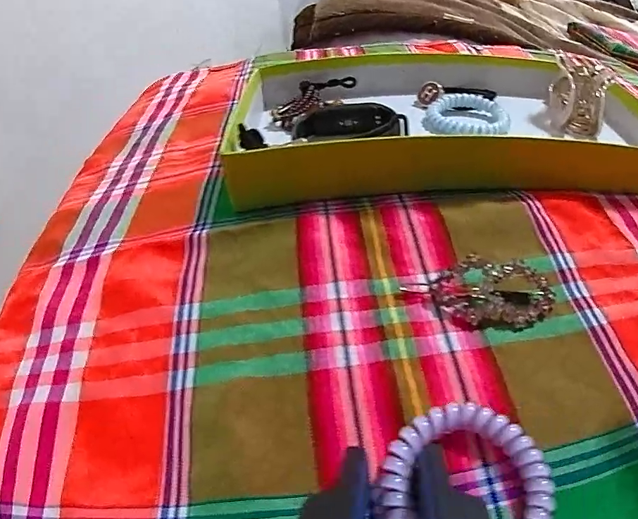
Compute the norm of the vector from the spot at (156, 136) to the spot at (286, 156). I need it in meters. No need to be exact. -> 0.17 m
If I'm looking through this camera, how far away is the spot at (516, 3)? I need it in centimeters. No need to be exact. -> 76 cm
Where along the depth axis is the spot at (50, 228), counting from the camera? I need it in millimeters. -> 242 mm
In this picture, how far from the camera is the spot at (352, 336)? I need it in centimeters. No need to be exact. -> 15 cm
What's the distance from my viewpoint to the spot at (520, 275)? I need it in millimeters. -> 165 mm
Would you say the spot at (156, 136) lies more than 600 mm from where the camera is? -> No
